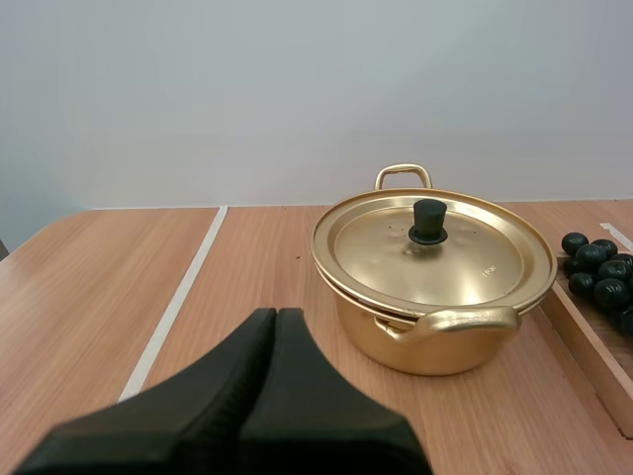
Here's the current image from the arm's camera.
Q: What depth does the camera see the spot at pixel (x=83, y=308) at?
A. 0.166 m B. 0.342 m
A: B
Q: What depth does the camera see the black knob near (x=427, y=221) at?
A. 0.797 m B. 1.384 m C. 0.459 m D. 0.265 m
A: D
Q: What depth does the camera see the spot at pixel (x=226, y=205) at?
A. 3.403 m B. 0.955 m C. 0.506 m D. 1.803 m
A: C
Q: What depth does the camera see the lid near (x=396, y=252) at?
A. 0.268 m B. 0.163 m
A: A
